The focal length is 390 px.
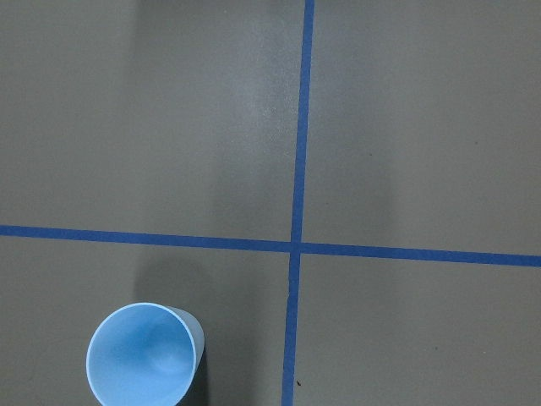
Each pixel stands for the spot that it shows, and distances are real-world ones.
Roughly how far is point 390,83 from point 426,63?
0.139ft

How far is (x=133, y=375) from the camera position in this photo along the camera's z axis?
31.5 cm

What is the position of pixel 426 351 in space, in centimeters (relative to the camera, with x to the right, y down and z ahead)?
(13.8, 13.3, 34.5)

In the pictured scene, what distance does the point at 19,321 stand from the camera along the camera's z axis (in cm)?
36.0

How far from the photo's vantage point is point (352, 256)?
0.362m

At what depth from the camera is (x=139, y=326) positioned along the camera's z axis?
1.093 feet

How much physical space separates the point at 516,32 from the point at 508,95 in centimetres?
7.1

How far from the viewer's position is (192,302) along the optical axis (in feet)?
1.175

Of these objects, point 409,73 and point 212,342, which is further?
point 409,73

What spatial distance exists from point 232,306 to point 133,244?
111mm

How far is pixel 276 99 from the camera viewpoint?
392mm

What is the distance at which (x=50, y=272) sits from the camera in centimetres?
36.7

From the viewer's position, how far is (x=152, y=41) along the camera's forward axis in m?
0.409

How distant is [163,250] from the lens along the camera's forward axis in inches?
14.48

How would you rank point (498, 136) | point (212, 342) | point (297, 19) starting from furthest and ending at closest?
1. point (297, 19)
2. point (498, 136)
3. point (212, 342)

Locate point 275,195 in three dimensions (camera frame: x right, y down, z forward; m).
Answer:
(0.005, -0.006, 0.374)

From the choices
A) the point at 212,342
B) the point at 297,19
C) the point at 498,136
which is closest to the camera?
the point at 212,342

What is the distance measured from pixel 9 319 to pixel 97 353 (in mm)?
142

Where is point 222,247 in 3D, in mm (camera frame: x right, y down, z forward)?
(-45, 43, 367)

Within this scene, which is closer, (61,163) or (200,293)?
(200,293)

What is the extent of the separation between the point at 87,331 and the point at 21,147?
0.641 feet

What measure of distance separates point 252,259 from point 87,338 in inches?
6.55
